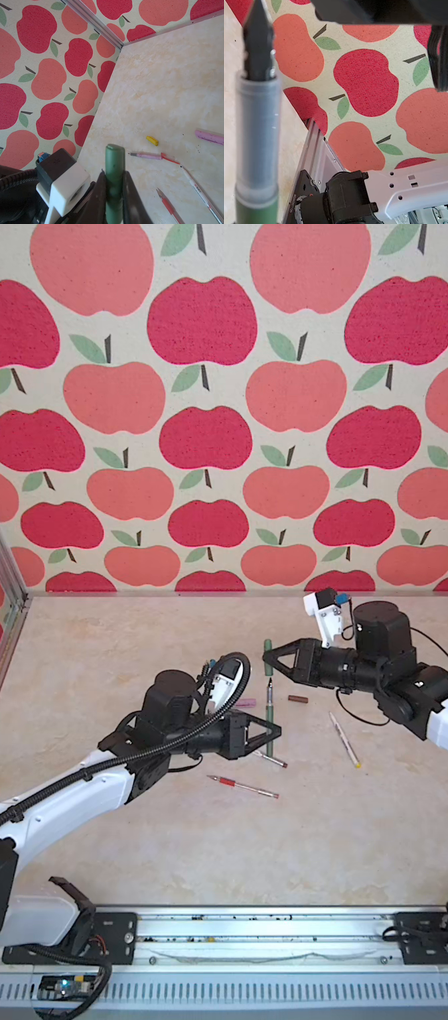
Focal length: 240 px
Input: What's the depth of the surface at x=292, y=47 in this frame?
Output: I'd say 26.1 inches.
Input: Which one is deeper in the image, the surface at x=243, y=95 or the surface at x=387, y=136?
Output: I think the surface at x=387, y=136.
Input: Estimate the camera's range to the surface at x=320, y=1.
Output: Close to 3.2 inches.
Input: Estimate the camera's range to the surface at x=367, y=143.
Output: 30.9 inches from the camera.
